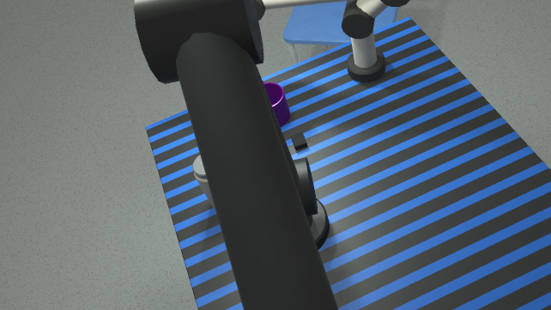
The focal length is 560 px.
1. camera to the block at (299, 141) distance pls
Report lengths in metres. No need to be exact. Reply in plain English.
Measured from the camera, the block at (299, 141) is 1.3 meters away.
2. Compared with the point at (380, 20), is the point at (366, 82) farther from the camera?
no
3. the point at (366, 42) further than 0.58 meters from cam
yes
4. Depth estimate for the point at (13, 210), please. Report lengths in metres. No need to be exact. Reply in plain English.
The photo places the point at (13, 210) at a depth of 2.6 meters.
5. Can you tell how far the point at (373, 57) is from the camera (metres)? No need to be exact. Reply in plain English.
From the viewpoint of this photo, the point at (373, 57) is 1.3 meters away.
